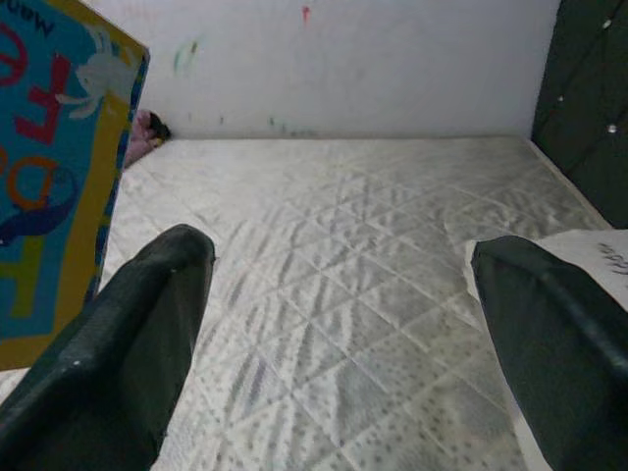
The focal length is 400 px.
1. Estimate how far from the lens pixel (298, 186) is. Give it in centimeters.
105.9 cm.
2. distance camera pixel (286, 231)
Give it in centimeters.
87.7 cm.
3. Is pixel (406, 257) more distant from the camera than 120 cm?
No.
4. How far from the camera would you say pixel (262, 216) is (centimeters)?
94.0 cm.
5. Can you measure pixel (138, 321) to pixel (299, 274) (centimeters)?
68.6 cm.
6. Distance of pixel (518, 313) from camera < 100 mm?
Yes.
